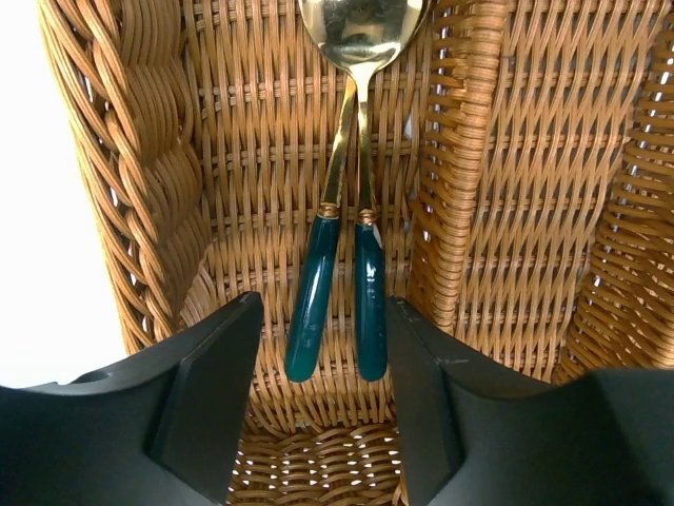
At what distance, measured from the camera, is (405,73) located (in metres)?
0.152

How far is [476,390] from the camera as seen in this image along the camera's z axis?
0.207 feet

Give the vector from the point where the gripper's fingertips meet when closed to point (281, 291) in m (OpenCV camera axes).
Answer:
(-0.019, -0.001, 0.036)

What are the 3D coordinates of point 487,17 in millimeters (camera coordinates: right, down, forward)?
(37, -58, 100)

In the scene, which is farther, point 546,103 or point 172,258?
point 546,103

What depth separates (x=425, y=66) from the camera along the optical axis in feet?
0.489

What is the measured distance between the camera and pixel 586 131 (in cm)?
16.3

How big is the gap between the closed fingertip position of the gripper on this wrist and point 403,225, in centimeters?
5.5

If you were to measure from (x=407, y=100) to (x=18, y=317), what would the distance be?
199 mm

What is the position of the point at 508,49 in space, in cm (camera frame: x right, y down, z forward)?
(6.2, -7.6, 15.0)

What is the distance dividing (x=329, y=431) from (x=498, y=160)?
158 millimetres

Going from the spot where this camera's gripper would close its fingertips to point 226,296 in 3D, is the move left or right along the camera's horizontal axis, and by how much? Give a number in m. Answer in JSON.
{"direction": "left", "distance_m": 0.043}

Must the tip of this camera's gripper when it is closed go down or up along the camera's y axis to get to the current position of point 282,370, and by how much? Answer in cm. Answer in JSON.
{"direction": "down", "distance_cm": 4.0}

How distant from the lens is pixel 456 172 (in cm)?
11.6

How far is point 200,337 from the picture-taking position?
0.100m

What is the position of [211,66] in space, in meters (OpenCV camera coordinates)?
(-0.045, -0.067, 0.146)

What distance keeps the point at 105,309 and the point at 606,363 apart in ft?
0.751

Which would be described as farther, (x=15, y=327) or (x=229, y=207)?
(x=15, y=327)

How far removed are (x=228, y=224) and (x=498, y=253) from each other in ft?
0.394

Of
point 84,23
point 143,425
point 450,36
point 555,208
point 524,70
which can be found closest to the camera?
point 143,425

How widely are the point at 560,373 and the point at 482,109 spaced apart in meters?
0.162

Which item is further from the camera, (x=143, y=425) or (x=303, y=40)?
(x=303, y=40)

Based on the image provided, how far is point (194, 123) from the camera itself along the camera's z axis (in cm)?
15.0

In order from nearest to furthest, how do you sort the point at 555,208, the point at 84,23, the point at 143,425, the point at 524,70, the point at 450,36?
1. the point at 143,425
2. the point at 84,23
3. the point at 450,36
4. the point at 524,70
5. the point at 555,208

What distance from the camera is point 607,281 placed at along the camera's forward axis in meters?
0.180

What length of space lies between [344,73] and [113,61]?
0.254ft

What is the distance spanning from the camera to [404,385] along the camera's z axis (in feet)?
0.365
